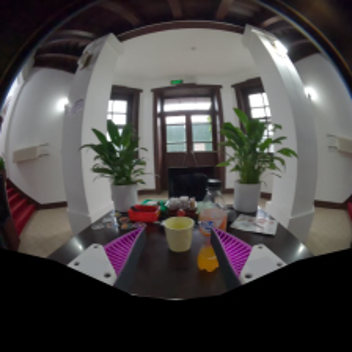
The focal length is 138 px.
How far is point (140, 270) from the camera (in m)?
0.302
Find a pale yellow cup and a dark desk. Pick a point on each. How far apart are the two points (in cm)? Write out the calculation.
Pale yellow cup: pixel (179, 233), depth ≈ 38.1 cm
Dark desk: pixel (158, 268), depth ≈ 32.1 cm
Gap in the image plane ≈ 11.0 cm
Depth gap = 38.1 − 32.1 = 6.0 cm
Total distance = √(gap in the image plane² + depth gap²) = √(11.0² + 6.0²) = 12.5 cm
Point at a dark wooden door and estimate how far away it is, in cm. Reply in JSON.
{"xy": [187, 134], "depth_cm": 369.0}
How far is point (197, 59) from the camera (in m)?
2.148
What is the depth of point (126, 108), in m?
3.392
